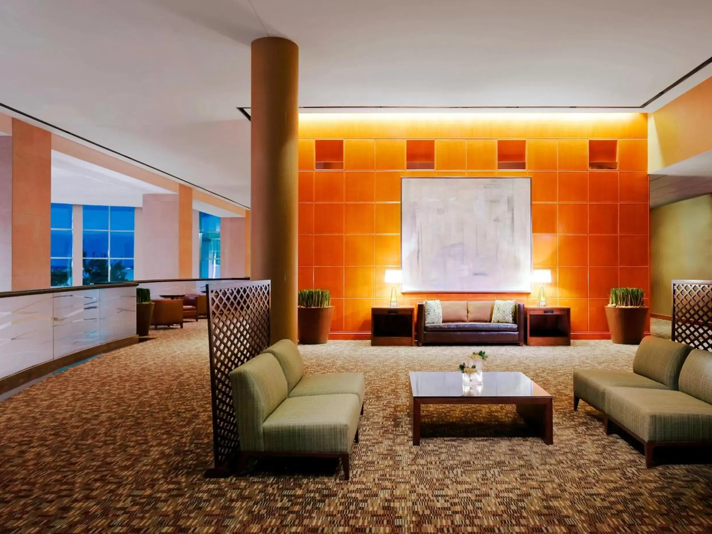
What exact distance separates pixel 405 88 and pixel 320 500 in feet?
19.6

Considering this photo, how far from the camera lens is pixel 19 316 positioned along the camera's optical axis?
20.1 ft

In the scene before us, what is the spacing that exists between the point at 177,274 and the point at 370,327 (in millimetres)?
8720

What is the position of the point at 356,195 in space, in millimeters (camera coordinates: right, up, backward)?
(21, 1311, -8718)

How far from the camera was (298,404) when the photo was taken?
11.2 feet

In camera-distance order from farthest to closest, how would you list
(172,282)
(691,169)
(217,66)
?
(172,282) → (691,169) → (217,66)

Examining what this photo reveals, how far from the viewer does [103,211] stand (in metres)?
18.2

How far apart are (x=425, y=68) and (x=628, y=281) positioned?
5.38 metres

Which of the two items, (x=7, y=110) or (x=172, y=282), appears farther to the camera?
(x=172, y=282)

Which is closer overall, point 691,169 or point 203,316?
point 691,169

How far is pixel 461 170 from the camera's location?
857cm

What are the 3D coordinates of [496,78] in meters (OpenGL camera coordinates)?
(2.01, 2.70, -6.63)

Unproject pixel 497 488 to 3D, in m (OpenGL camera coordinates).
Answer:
(0.88, -1.37, -2.90)

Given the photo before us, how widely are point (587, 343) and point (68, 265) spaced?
17299mm

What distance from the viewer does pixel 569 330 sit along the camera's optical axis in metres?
8.02

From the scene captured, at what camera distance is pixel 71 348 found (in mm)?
7111

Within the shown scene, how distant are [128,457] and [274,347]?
127 centimetres

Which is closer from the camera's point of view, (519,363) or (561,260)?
(519,363)

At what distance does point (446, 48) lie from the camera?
225 inches

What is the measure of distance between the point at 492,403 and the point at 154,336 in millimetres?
7772

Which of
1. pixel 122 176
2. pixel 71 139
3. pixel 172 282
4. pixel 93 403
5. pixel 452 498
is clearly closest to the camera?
pixel 452 498

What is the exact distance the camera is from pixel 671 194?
1058 cm

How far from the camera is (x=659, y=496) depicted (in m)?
2.71
